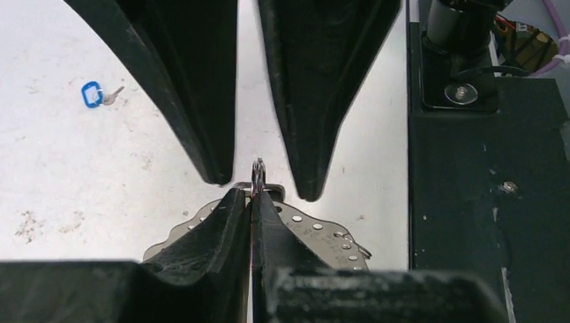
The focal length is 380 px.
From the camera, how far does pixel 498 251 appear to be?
30.0 cm

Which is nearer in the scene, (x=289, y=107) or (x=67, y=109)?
(x=289, y=107)

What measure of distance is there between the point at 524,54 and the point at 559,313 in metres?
0.274

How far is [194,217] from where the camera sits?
336 millimetres

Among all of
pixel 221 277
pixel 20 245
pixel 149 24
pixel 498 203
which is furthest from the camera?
pixel 20 245

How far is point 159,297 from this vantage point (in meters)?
0.042

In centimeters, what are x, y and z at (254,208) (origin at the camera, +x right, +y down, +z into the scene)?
(-1.0, 1.5, 12.1)

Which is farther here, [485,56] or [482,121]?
[485,56]

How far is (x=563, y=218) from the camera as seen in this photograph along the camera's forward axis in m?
0.310

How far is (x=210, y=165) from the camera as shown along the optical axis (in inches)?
5.34

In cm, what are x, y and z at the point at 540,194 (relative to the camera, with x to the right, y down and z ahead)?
(20.8, 2.7, 32.2)

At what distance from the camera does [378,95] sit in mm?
404

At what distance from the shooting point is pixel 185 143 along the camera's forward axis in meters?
0.129

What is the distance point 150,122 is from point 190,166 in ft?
0.276

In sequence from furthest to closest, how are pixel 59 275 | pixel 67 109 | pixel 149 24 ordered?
pixel 67 109 > pixel 149 24 > pixel 59 275

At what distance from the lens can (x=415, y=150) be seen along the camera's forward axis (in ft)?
1.182

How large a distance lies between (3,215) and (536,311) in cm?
46.7

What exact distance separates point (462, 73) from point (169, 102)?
344 millimetres

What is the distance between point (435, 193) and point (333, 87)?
0.876 feet

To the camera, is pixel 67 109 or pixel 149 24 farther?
pixel 67 109

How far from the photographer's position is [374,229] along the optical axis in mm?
321

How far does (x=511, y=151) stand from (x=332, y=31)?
0.325m

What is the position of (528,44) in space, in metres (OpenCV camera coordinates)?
(0.265, -0.128, 0.427)
